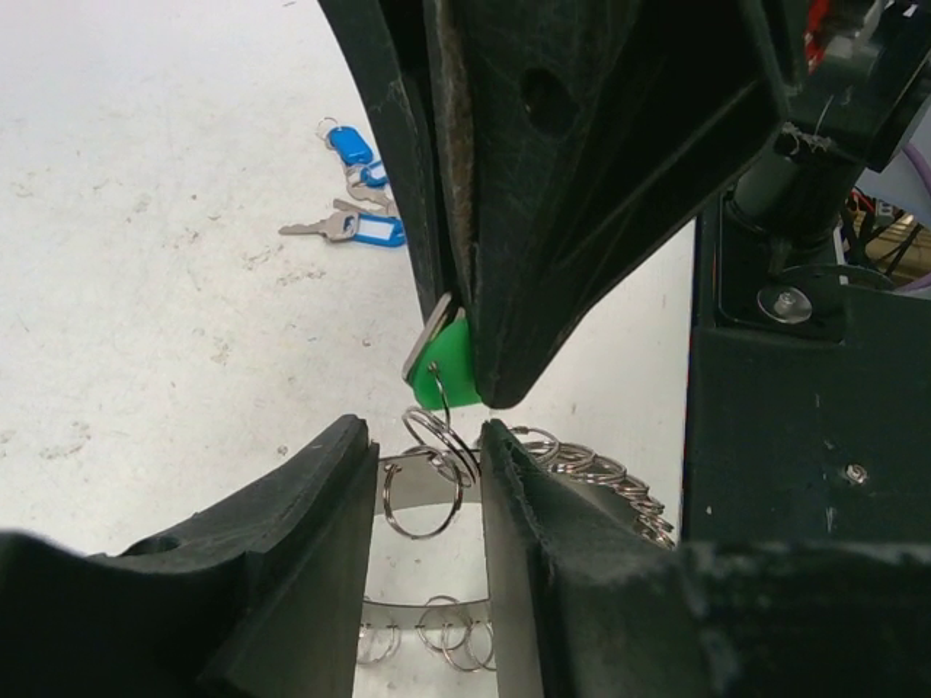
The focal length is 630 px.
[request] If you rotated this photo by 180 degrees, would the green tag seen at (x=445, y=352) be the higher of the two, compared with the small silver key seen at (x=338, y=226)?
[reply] yes
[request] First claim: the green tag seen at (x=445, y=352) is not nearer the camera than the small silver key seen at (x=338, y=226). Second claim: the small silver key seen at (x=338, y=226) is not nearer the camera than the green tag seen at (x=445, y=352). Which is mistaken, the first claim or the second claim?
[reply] the first claim
